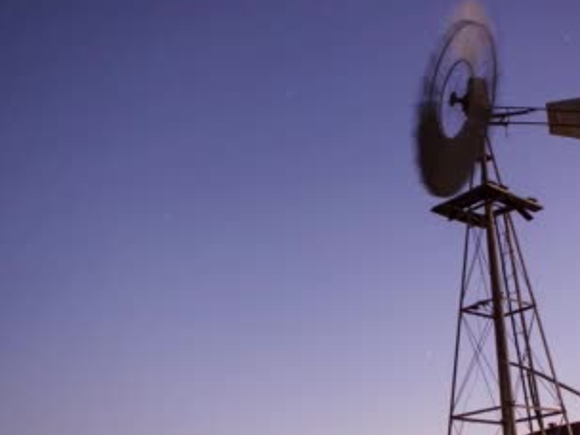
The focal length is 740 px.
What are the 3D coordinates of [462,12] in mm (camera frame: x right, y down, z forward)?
(5949, -7056, 24982)

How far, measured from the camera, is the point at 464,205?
2446 centimetres

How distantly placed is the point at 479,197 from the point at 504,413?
6.94m

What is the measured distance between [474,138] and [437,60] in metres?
3.07

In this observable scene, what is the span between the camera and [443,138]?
24701mm

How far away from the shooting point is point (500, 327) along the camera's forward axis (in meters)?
22.7

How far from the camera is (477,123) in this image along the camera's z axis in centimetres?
2446

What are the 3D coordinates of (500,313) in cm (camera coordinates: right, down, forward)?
(669, 303, 2291)

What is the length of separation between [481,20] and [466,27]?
0.62 metres

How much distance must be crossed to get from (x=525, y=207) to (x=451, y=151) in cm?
324

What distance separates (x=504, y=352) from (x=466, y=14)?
11.5 metres

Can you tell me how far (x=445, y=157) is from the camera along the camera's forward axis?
24356mm

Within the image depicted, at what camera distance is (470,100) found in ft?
81.8

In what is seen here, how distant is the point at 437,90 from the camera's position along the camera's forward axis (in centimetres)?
2529

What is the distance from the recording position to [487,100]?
2494 cm

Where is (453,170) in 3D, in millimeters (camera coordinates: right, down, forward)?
(5471, -1580, 24329)

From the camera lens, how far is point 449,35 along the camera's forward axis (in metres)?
25.0
